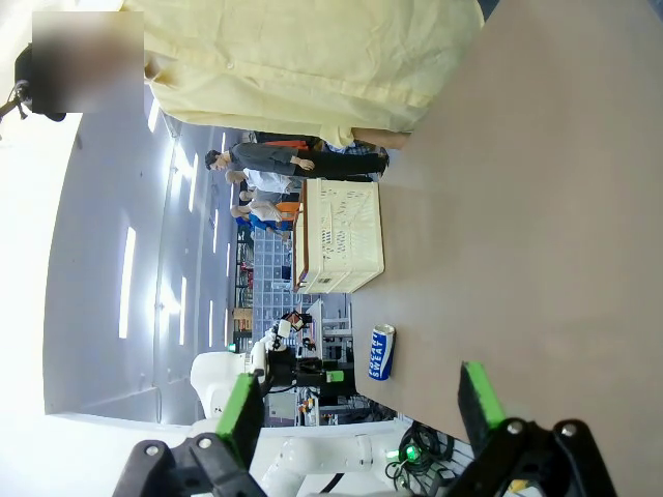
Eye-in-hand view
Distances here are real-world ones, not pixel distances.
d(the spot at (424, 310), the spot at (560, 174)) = 507 millimeters.
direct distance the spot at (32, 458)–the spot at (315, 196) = 1619 millimeters.
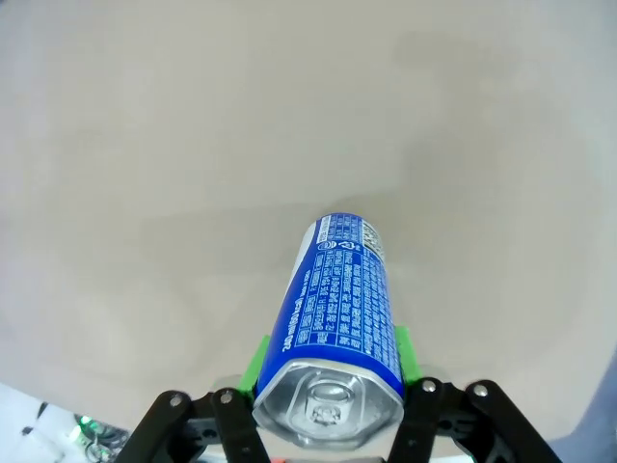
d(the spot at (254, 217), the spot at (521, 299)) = 221 millimeters.
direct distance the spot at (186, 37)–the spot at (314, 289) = 212 millimeters.
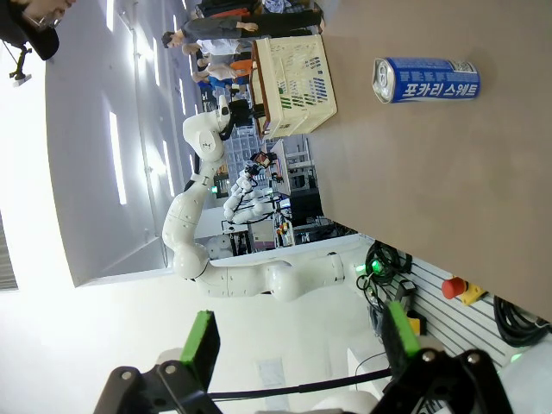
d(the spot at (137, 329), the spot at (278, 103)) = 1161 millimeters.
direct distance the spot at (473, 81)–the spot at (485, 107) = 48 millimeters.
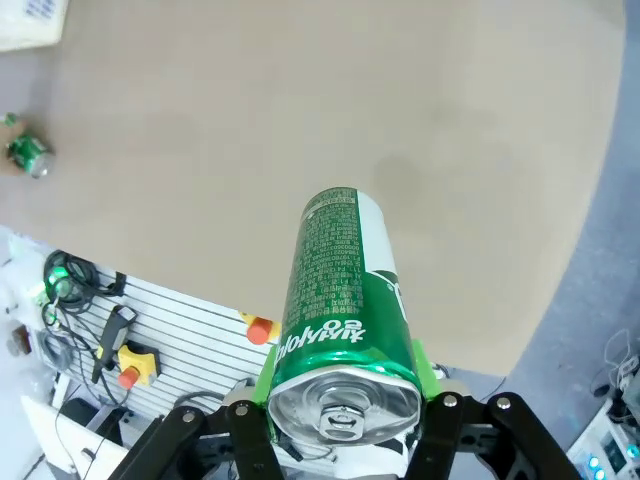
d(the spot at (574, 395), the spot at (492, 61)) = 1981 millimeters.
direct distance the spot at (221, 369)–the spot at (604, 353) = 1859 millimeters.
